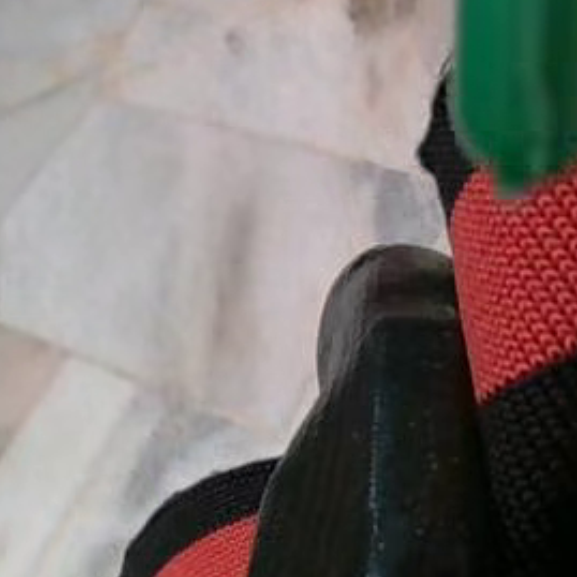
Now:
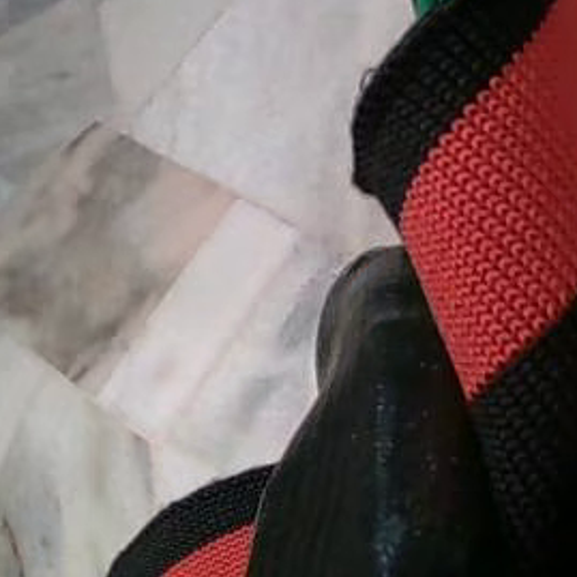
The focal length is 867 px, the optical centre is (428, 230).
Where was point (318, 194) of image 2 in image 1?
[154, 343]
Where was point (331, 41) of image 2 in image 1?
[157, 189]
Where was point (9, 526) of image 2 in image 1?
out of view
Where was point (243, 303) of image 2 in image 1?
[82, 465]
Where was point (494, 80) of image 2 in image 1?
moved
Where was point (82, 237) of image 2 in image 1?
out of view
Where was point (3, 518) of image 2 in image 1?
out of view
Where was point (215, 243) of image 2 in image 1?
[48, 404]
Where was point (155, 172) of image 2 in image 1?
out of view
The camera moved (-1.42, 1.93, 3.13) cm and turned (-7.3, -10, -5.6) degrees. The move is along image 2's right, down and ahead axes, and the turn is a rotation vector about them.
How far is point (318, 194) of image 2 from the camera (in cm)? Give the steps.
In image 1: (154, 343)
Lens distortion: small
Corrected for the turn = (154, 343) rotated by (7.3, 10, 5.6) degrees = (311, 211)
Disparity in y = 211 - 194 = 17 px
Pixels from centre = 211 - 230 = -19 px
Depth = (focal length · move down - pixels from centre · move ahead) / disparity = (867 · 1.93 - (-19) · 3.13) / 17 = (1673.31 - (-59.47)) / 17 = 1732.78 / 17 = 101.9 cm
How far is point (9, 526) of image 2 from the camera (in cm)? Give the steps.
In image 1: out of view, so can't triangulate
Estimated depth ≈ 106.3 cm
